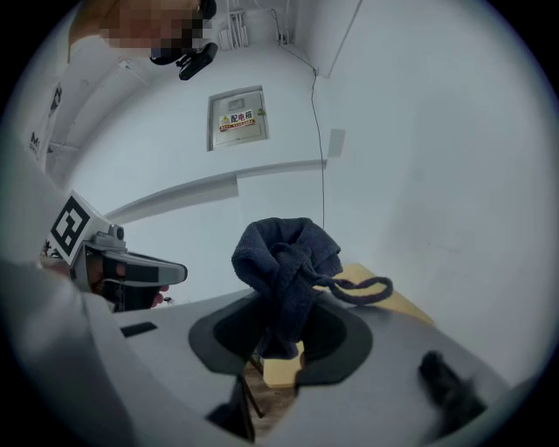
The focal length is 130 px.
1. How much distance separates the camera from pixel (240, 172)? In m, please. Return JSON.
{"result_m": 0.866}
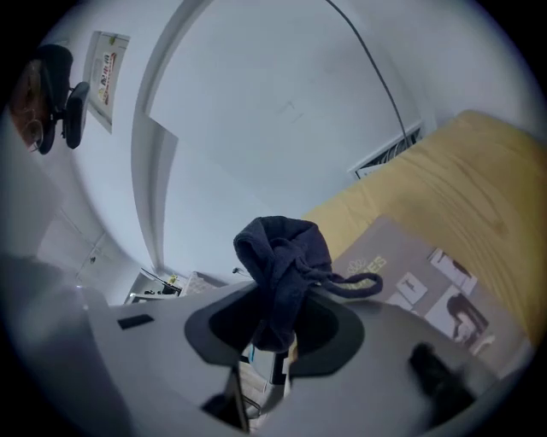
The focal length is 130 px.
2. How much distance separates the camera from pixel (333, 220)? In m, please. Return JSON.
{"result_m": 0.276}
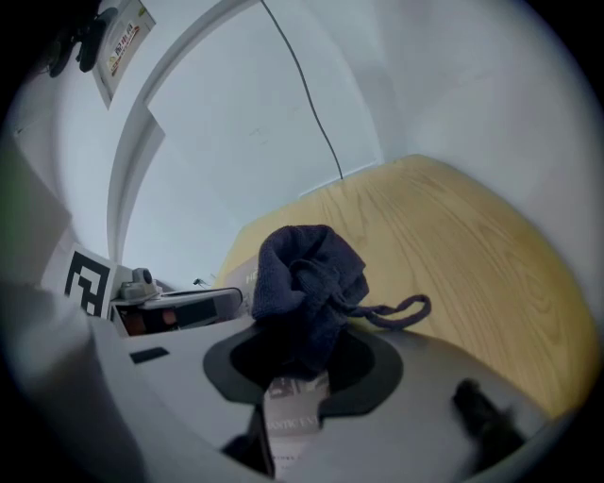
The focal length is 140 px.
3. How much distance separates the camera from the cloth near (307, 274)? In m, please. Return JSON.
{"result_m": 0.097}
